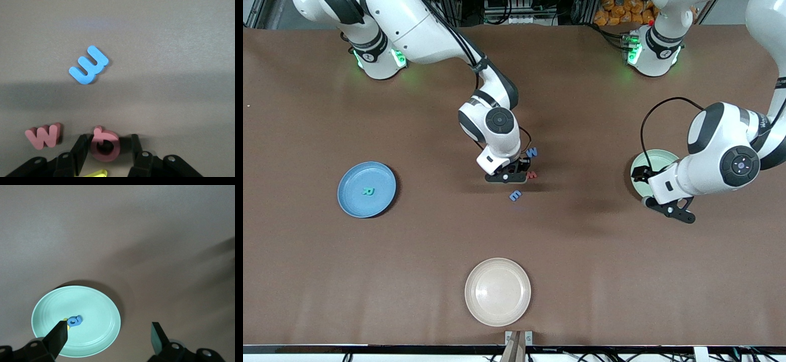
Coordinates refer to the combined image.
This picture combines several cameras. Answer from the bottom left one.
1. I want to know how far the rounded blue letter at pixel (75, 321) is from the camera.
About 0.338 m.
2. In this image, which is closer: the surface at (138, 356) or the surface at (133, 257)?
Closer: the surface at (133, 257)
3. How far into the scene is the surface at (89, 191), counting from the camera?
It's roughly 0.264 m from the lens.
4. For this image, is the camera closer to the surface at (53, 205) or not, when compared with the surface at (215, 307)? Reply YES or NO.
YES
